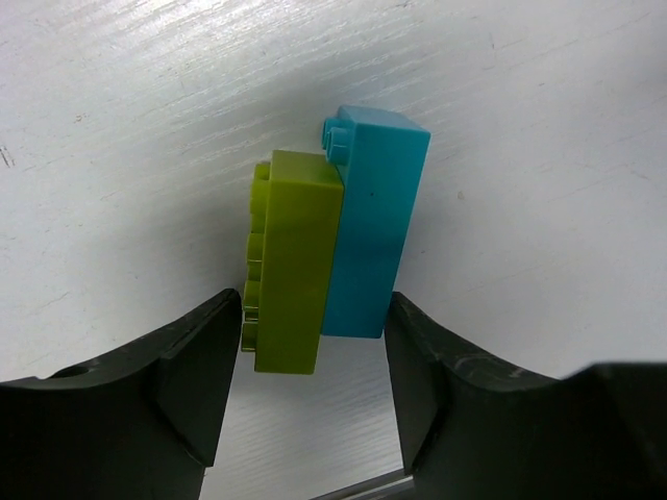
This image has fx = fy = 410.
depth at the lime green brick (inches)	4.5
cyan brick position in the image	[373, 224]
